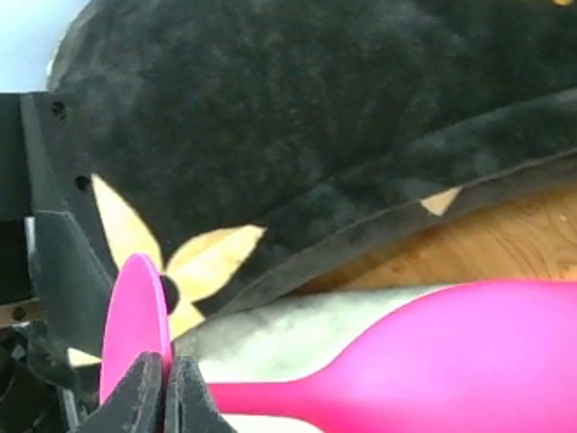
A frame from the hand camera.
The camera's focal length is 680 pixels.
[request] Camera distance of the spot at column 479, row 202 in metres? Roughly is fine.
[reply] Around 0.52 m
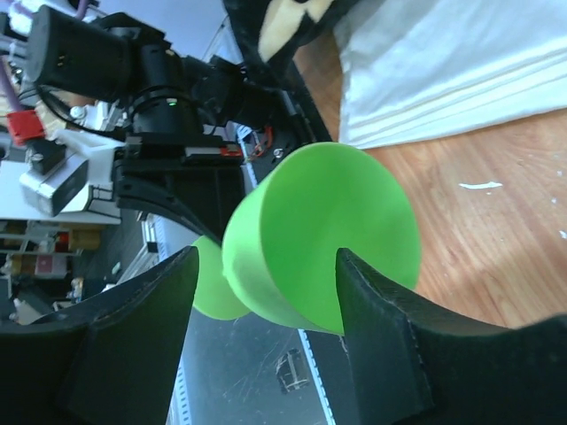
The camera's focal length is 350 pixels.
[request] Camera distance of the spot at column 72, row 48 in metres? Roughly is fine.
[reply] Around 0.25 m
